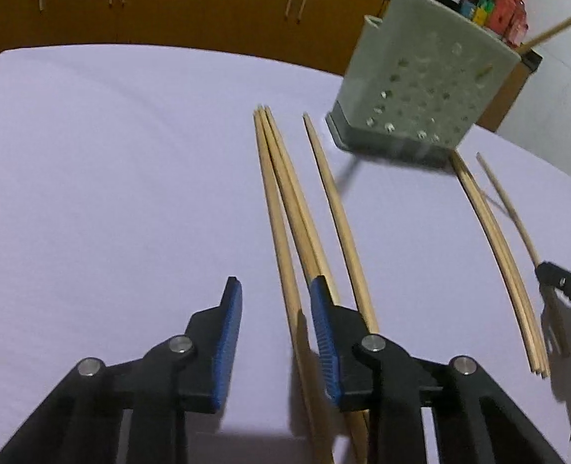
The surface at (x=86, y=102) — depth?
Around 20.9 centimetres
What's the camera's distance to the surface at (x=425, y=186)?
Around 25.7 centimetres
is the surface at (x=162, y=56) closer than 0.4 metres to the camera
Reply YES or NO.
YES
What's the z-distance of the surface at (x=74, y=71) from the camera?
Around 23.5 centimetres
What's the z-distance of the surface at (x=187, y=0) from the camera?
Around 94.7 centimetres
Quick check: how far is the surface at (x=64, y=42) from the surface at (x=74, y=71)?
Around 126.1 centimetres
